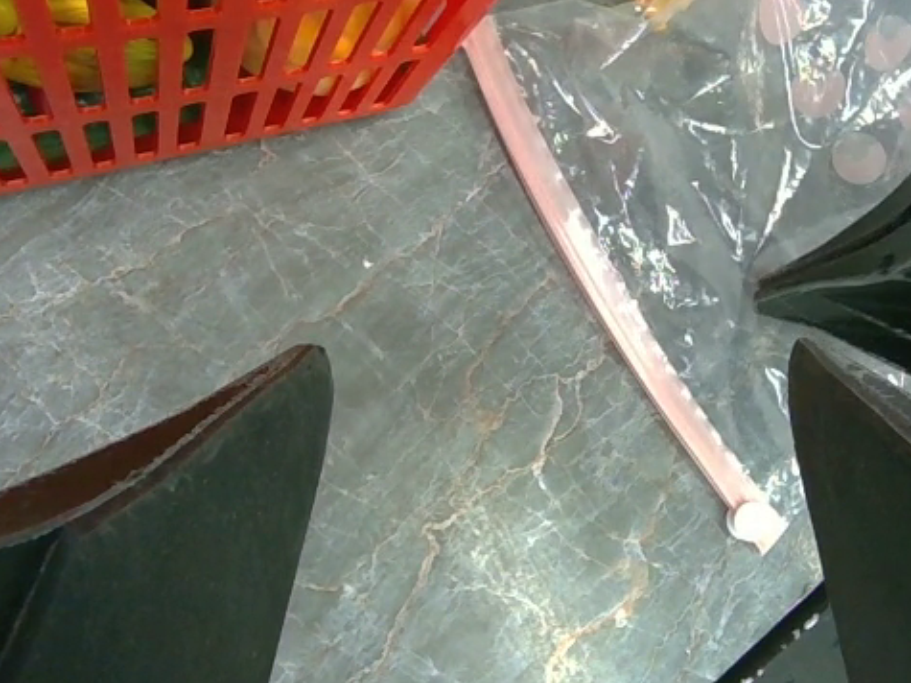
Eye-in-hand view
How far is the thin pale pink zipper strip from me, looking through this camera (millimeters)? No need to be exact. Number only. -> 353
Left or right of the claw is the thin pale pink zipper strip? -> right
